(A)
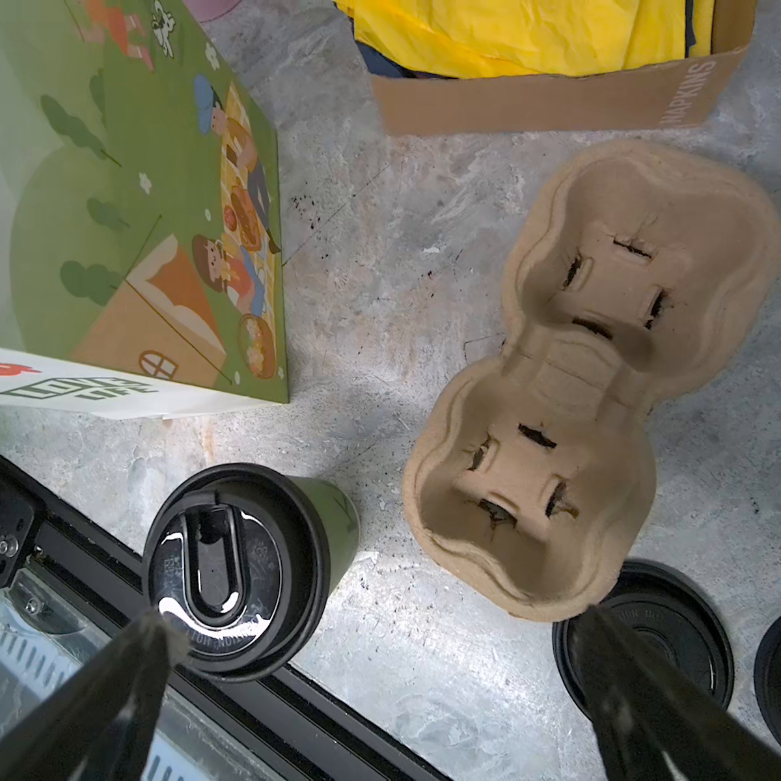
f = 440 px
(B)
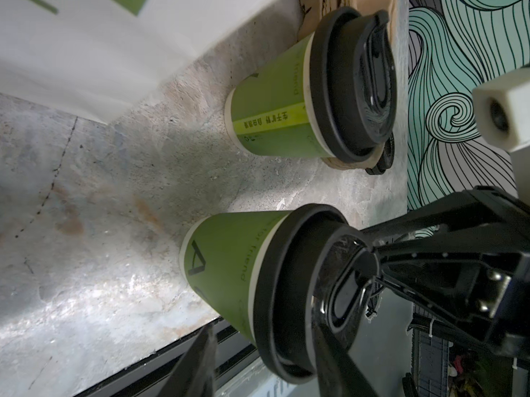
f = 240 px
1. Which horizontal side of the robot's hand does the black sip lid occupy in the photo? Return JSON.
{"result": "right"}
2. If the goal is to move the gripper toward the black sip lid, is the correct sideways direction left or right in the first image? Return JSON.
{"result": "left"}
